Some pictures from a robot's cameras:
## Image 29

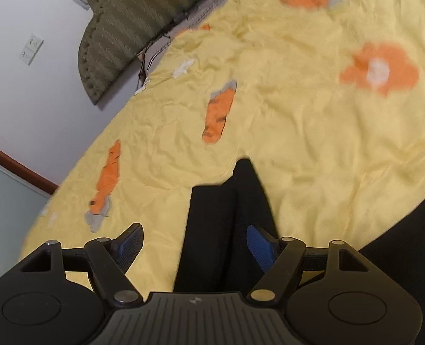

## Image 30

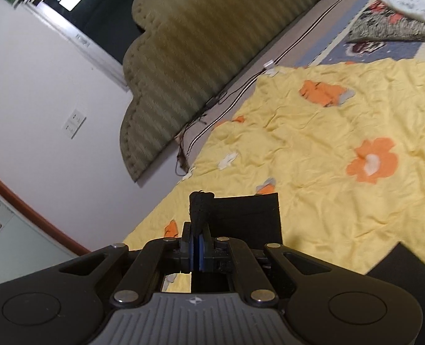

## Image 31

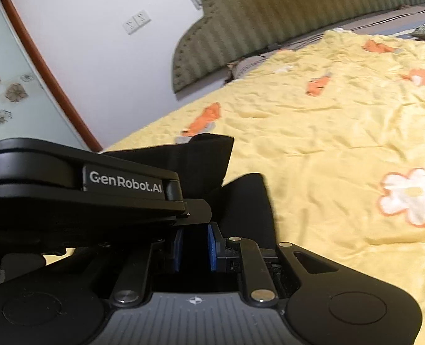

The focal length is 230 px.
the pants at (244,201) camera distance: 20 cm
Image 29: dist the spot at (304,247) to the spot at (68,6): 136 cm
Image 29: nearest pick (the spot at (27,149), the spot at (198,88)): The spot at (198,88)
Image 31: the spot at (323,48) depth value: 59 cm
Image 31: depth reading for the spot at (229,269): 10 cm
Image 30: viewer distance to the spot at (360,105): 34 cm
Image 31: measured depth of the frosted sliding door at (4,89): 94 cm
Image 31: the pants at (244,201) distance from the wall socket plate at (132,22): 144 cm
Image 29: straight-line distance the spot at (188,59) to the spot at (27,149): 140 cm
